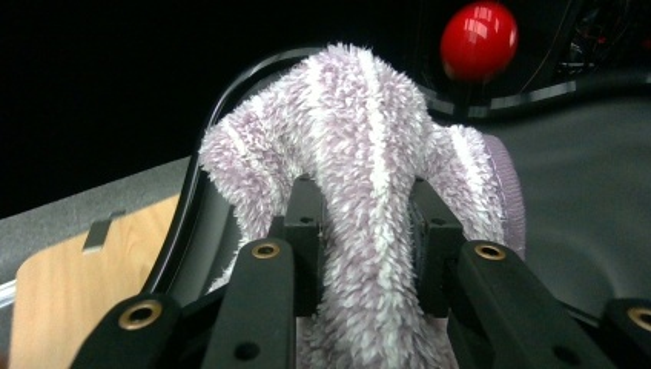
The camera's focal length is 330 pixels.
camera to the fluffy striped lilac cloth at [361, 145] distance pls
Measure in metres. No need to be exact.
Approx. 0.10 m
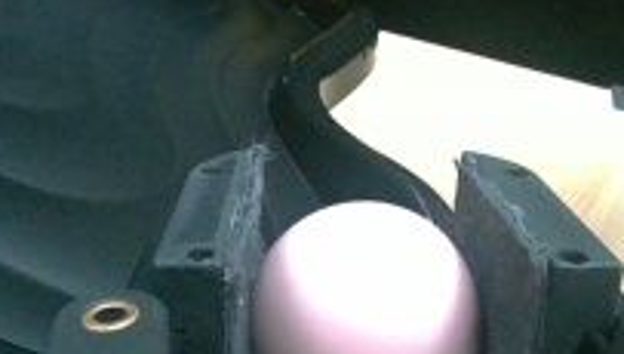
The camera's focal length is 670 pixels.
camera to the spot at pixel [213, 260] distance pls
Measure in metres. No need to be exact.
Approx. 0.08 m
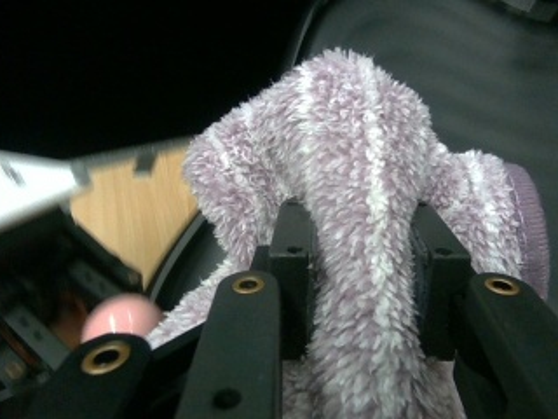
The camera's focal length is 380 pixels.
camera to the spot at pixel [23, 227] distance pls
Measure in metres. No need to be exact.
Approx. 0.20 m
